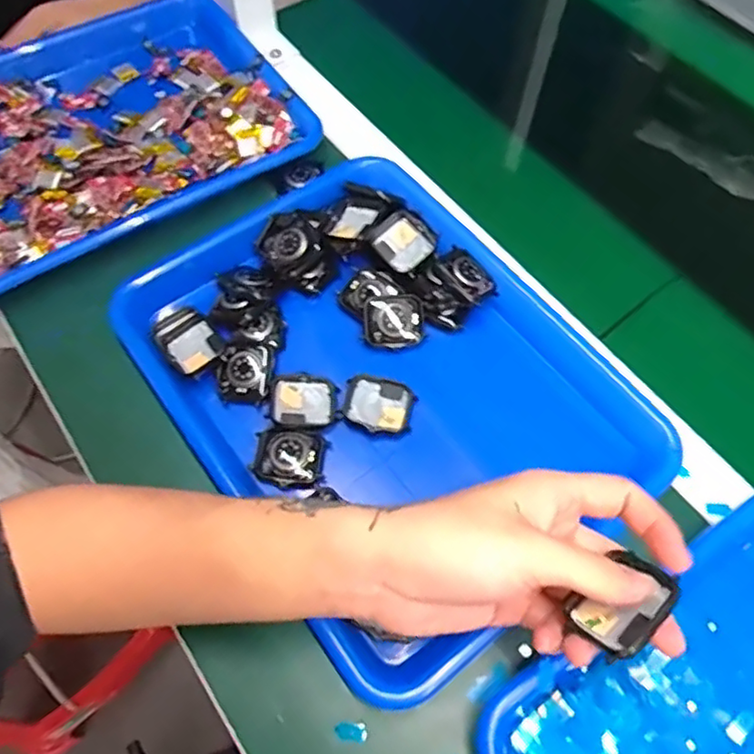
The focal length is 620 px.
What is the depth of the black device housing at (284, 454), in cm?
40.0
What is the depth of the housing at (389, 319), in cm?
43.9
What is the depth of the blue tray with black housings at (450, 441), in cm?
42.4
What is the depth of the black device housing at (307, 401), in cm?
41.8
